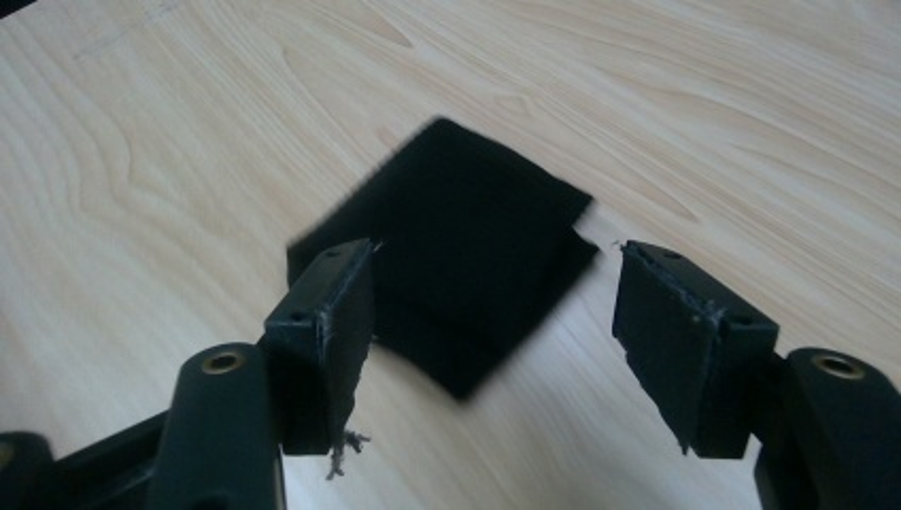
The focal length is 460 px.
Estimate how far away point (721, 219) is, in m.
0.197
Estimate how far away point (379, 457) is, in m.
0.163
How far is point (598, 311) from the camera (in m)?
0.182
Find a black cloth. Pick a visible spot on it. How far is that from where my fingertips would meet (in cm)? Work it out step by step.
Where the fingertips would meet: at (486, 281), depth ≈ 11.2 cm
Black cloth: at (468, 213), depth ≈ 17.4 cm
Ahead = object depth - fingertip depth = 17.4 - 11.2 = 6.2 cm
Right of the fingertips ≈ -0.2 cm
Down from the fingertips ≈ -2.2 cm
Distance = sqrt(ahead^2 + right^2 + down^2) = sqrt(6.2^2 + (-0.2)^2 + (-2.2)^2) = 6.6 cm
